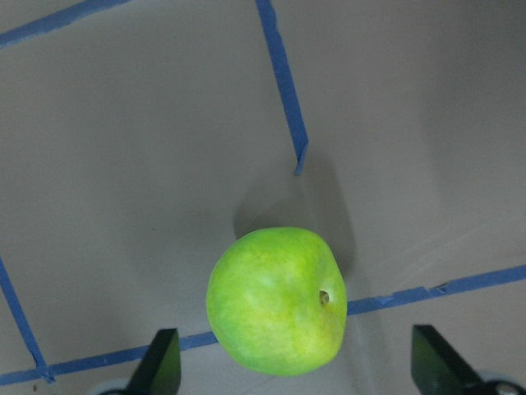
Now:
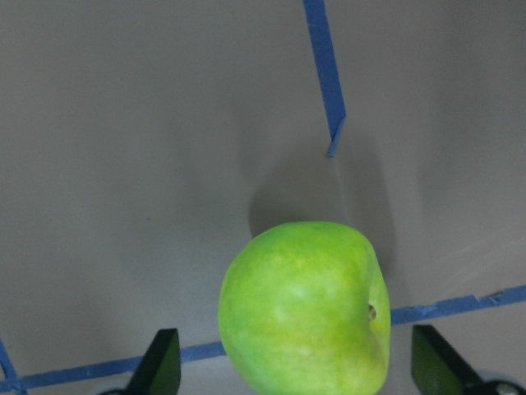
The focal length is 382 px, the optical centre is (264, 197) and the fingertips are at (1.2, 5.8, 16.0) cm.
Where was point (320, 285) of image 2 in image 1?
[278, 273]
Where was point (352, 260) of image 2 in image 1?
[305, 255]
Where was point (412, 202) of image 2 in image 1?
[364, 211]
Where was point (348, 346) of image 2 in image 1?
[301, 319]
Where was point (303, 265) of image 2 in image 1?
[266, 259]
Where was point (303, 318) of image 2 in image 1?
[265, 299]
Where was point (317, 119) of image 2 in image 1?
[285, 146]
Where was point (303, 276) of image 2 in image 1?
[265, 268]
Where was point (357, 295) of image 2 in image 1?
[308, 282]
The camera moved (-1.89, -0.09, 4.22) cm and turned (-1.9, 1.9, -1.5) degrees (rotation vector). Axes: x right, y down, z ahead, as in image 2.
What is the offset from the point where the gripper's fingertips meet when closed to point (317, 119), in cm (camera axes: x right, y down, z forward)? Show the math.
Same point in image 1: (285, 146)
Lens distortion: small
Without the rotation = (285, 146) rotated by (1.9, -1.9, 1.5) degrees = (274, 134)
Disparity in x = 274 - 317 = -43 px
Pixels from centre = 274 - 264 = 10 px
Depth = (focal length * move right - pixels from centre * move ahead) / disparity = (382 * (-1.89) - 10 * 4.22) / (-43) = (-721.98 - 42.2) / (-43) = -764.18 / (-43) = 17.8 cm
Right of the camera = (x - centre x) * depth / focal length = (317 - 264) * 17.8 / 382 = 2.5 cm
Down from the camera = (y - centre y) * depth / focal length = (119 - 197) * 17.8 / 382 = -3.6 cm
From the fingertips = (right, down, depth) - fingertips = (2.5, -3.6, 17.8) - (1.2, 5.8, 16.0) = (1.3, -9.4, 1.8) cm
Between the fingers? no
